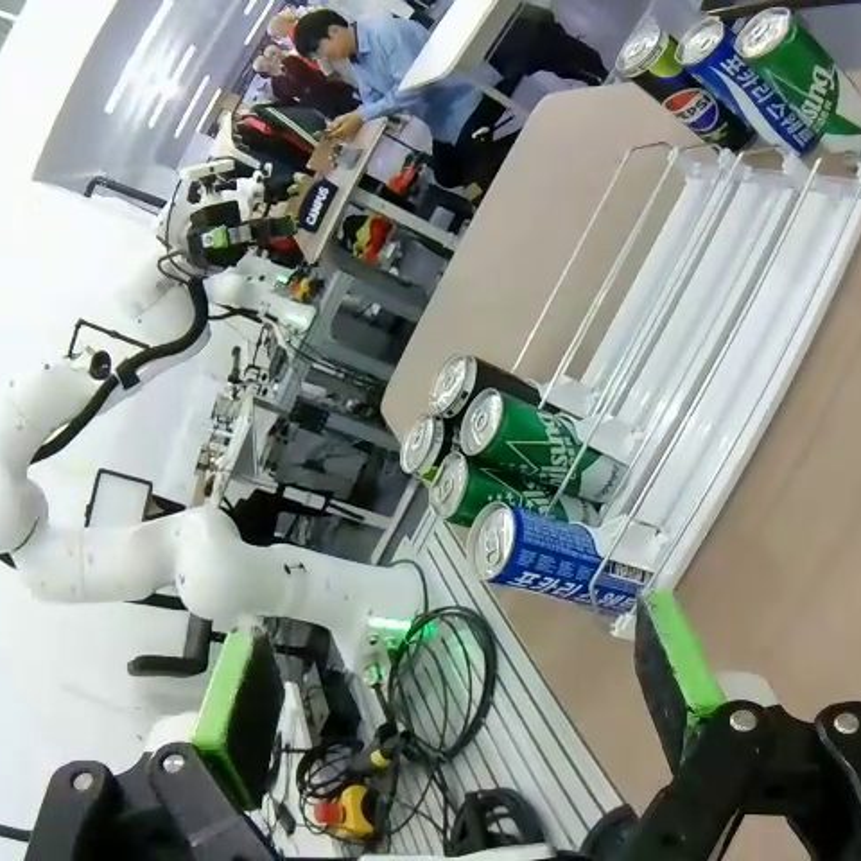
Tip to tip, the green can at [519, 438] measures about 132 millimetres.
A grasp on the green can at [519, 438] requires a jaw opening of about 51 millimetres.
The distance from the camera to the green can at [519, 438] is 460 millimetres.
